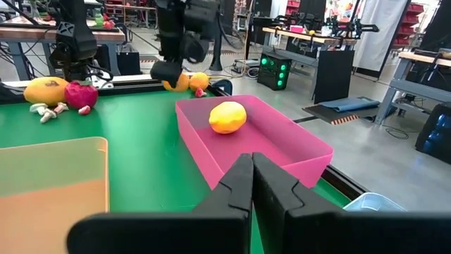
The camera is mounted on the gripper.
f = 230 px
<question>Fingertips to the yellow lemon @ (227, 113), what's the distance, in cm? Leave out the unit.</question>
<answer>36.2</answer>
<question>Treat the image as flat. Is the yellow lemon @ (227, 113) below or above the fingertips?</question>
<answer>above</answer>
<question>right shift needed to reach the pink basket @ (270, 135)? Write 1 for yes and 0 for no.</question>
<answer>1</answer>
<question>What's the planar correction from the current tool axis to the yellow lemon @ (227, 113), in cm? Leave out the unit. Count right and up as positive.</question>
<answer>(-0.4, -8.6)</answer>
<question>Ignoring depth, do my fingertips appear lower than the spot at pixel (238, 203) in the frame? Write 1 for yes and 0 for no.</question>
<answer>0</answer>
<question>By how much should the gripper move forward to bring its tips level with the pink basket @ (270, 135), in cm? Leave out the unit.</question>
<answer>34.0</answer>
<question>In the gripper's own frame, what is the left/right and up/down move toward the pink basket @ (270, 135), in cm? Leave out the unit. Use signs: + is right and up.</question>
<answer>(8.3, -12.8)</answer>
